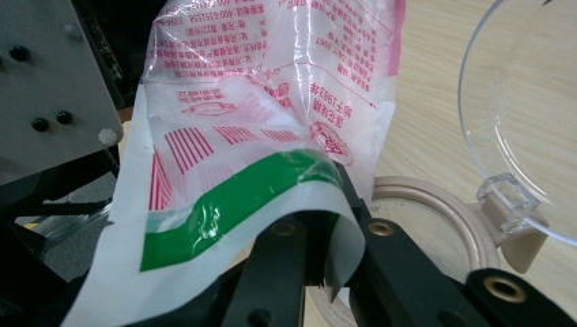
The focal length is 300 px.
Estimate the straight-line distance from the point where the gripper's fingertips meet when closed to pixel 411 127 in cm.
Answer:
21.2

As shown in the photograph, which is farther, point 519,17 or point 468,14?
point 468,14

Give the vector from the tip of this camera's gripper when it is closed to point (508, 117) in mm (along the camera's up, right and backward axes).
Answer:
(25, 79, -5)

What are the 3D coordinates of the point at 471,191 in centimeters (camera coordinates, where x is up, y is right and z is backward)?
(-2.2, 14.3, -22.8)

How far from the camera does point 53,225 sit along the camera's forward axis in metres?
1.337

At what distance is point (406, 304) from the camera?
0.169 feet

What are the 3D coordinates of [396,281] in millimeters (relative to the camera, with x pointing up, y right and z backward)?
(-23, 21, -57)

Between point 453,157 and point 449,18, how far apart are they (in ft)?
0.781

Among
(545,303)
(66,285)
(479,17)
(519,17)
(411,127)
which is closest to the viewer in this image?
(545,303)

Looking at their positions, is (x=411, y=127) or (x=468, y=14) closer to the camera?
(x=411, y=127)

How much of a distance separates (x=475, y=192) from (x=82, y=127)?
0.825ft

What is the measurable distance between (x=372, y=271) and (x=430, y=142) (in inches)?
9.39

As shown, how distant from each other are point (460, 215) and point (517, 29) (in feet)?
0.245

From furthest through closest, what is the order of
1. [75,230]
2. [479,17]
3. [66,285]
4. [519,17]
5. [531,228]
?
[75,230] → [66,285] → [479,17] → [531,228] → [519,17]

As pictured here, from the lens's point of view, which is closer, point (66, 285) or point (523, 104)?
point (523, 104)

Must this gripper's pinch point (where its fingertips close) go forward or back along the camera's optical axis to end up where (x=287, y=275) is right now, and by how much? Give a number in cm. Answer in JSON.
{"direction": "back", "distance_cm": 5.4}

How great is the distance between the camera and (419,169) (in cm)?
25.5

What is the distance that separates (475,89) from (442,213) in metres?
0.055

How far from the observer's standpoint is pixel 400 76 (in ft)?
1.116

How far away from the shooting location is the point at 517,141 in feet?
0.387

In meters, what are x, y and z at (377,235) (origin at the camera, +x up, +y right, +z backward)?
(-0.017, 0.022, -0.071)

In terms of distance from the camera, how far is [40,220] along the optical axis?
4.514ft

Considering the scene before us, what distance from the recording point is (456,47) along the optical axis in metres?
0.344

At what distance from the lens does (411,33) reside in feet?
1.280

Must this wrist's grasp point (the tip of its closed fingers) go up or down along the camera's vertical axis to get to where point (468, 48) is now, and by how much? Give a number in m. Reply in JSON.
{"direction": "up", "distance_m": 0.049}

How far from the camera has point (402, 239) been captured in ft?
0.228

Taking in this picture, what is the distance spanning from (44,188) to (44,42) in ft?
1.148
